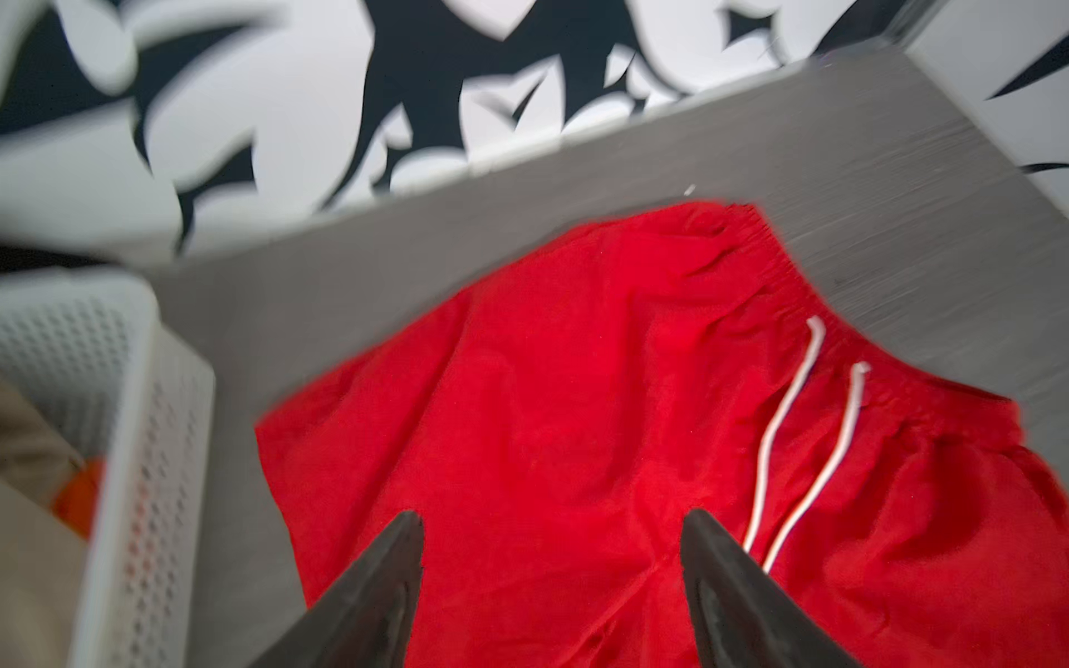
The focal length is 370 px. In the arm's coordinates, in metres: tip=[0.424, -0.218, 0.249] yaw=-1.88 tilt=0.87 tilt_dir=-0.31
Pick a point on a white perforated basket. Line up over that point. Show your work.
White perforated basket: pixel (113, 360)
Spot straight below the gripper: (539, 506)
Error right in the picture ≈ -0.353 m
Error up in the picture ≈ 0.107 m
Picture right, in the arm's axes = (cos(yaw), sin(yaw)) = (cos(-1.88), sin(-1.88)) = (-0.304, -0.953)
Picture up, in the arm's axes = (-sin(yaw), cos(yaw)) = (0.953, -0.304)
Move = error right * picture right + error up * picture up = -0.353 * (-0.304, -0.953) + 0.107 * (0.953, -0.304) = (0.209, 0.304) m
New position = tip + move = (0.424, -0.218) + (0.209, 0.304) = (0.633, 0.086) m
Distance to move = sqrt(0.209^2 + 0.304^2) = 0.369 m
Lined up to begin with (within 0.02 m)? 0.369 >= 0.02, so no
